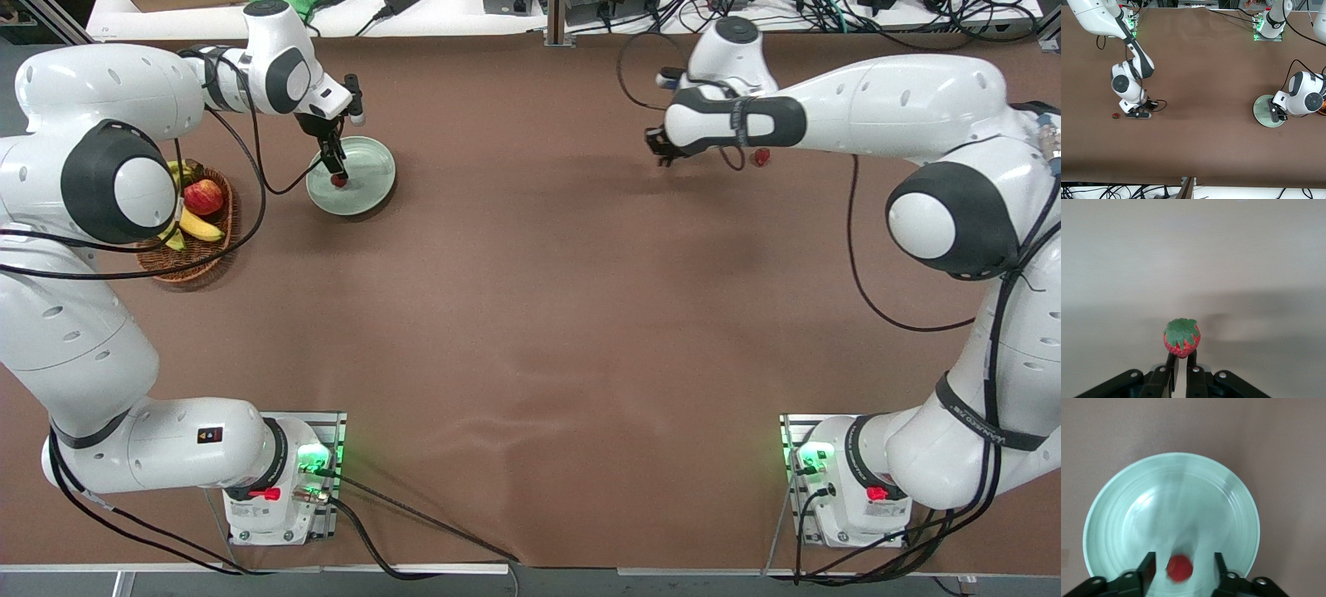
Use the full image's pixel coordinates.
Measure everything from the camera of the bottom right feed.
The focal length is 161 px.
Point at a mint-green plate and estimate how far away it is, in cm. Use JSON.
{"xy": [1123, 522], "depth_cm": 18.5}
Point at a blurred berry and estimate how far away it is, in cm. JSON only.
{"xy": [1180, 567], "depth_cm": 19.0}
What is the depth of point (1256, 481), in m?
0.217
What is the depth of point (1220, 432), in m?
0.199
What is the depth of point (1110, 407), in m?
0.173
